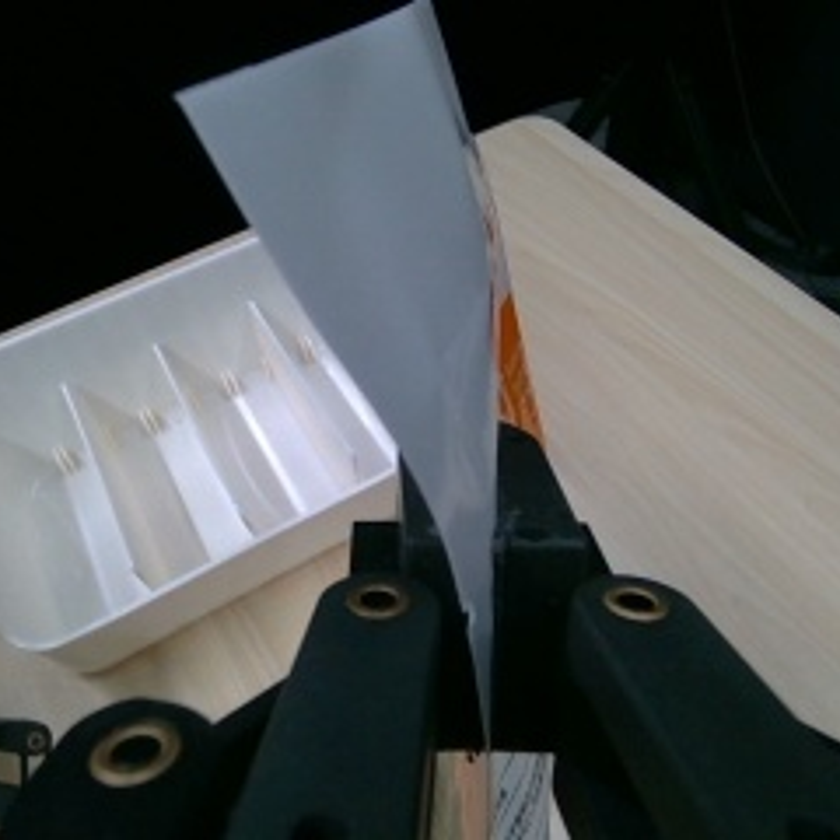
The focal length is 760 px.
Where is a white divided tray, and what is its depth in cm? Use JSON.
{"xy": [155, 446], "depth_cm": 43.0}
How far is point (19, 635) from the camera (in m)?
0.320
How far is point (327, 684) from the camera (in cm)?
6.0
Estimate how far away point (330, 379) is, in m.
0.453
